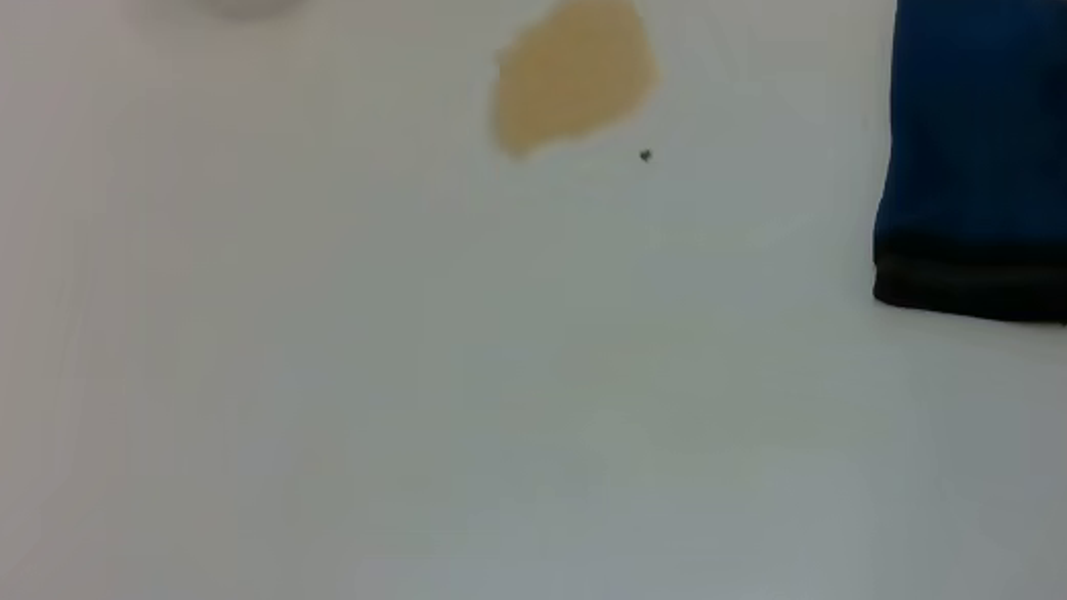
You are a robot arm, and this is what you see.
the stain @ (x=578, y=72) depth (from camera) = 470 mm
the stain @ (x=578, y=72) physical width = 61 mm
